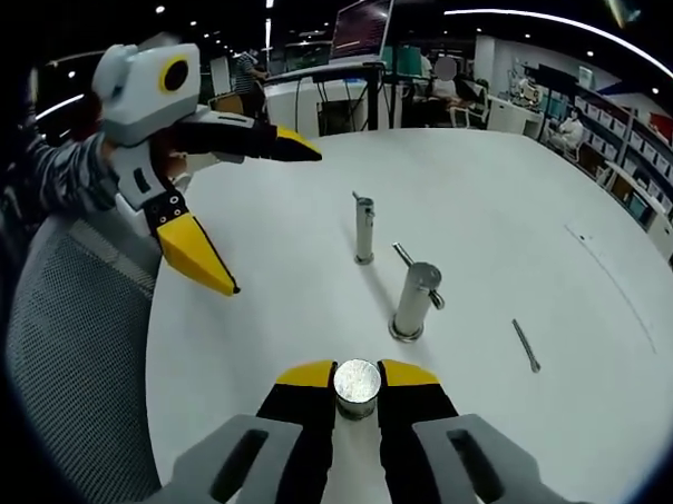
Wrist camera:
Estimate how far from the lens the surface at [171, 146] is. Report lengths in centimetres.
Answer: approx. 14.3 centimetres
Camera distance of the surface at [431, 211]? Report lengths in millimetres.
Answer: approx. 269 millimetres
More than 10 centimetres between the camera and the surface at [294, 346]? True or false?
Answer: true
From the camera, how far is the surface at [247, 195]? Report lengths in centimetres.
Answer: approx. 32.3 centimetres
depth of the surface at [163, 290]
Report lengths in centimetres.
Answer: approx. 20.3 centimetres
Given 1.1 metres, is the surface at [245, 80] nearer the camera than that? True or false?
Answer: false
